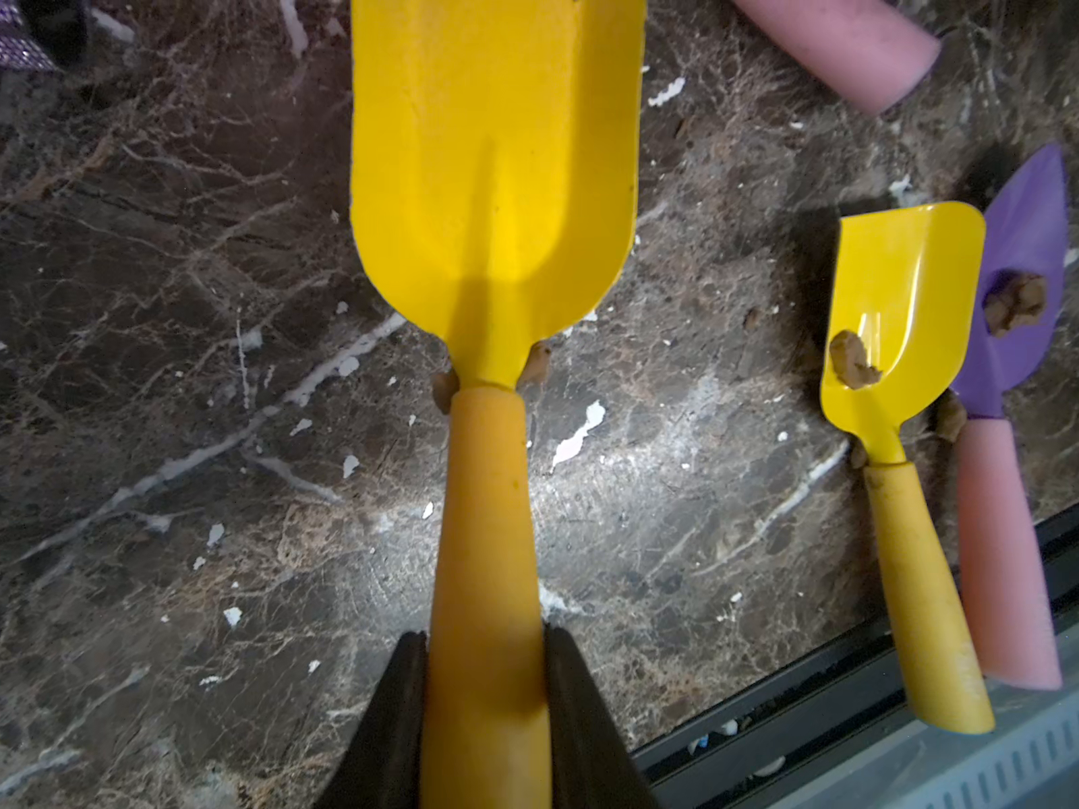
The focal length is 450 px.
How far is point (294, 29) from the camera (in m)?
0.161
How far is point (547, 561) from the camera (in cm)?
19.2
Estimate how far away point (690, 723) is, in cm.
21.0
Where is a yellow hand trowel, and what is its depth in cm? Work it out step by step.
Pixel: (906, 254)
Opposite edges: (901, 210), (910, 705)
Span in the image = √((910 − 901)² + (705 − 210)²) = 495 px
Physical span ≈ 19.7 cm
Distance from the camera = focal length × physical span / span in the image = 450 × 19.7 / 495 = 17.9 cm
